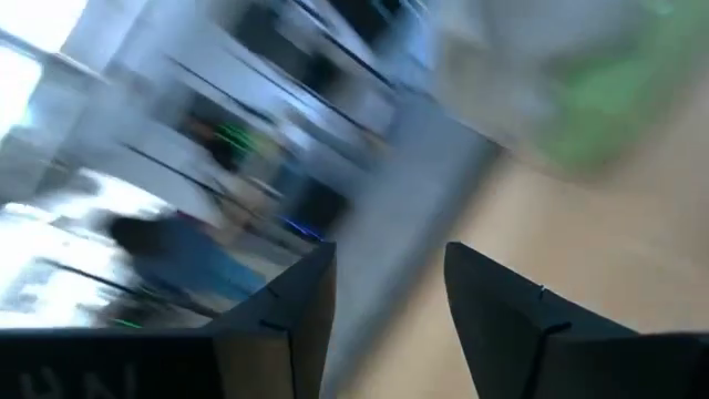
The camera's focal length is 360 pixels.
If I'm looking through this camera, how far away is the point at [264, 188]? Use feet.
10.1 ft
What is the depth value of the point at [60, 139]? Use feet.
8.9 ft
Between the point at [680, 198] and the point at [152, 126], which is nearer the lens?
the point at [680, 198]
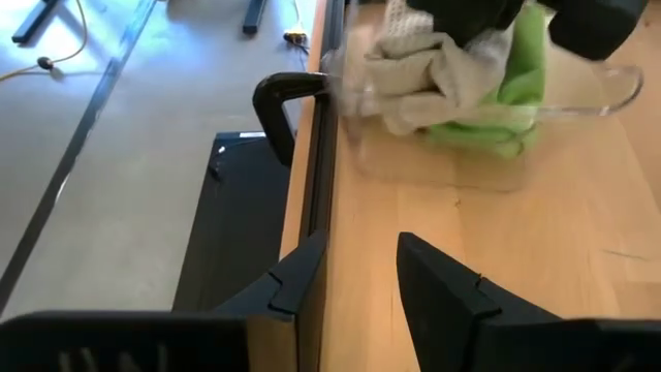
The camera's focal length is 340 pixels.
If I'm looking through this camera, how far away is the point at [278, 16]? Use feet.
5.5 ft
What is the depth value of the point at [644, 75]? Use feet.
1.0 ft
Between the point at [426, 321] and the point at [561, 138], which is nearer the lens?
the point at [426, 321]
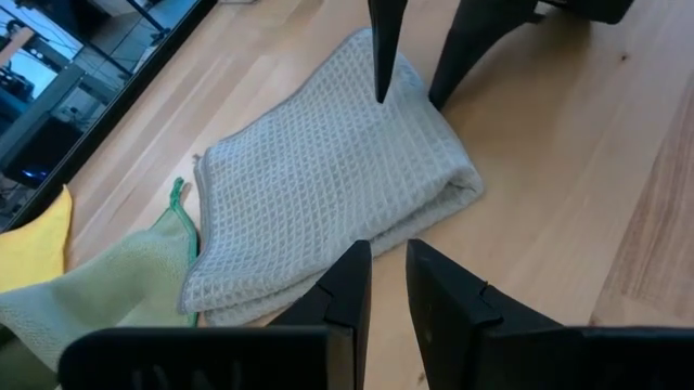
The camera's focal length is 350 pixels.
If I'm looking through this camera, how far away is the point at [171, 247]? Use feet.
0.9 ft
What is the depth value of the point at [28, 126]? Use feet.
7.7 ft
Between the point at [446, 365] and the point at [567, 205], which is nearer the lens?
the point at [446, 365]
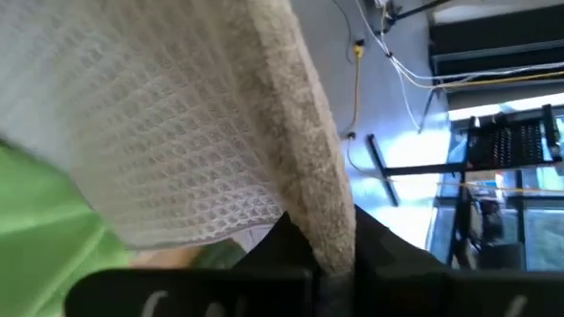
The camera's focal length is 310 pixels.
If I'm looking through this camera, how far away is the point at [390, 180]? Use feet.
8.5 ft
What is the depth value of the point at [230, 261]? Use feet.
1.0 ft
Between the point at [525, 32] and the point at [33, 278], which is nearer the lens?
the point at [33, 278]
